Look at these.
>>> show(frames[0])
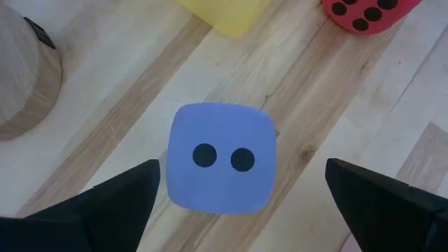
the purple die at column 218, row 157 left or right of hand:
left
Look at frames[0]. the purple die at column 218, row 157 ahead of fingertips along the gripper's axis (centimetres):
4.8
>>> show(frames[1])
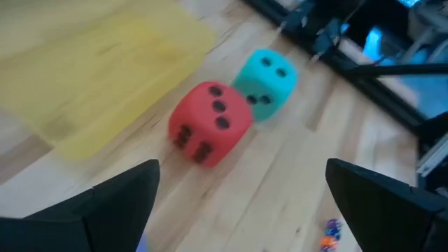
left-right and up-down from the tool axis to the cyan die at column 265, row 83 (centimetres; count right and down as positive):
4.4, -0.6
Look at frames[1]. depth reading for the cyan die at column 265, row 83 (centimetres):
31.4
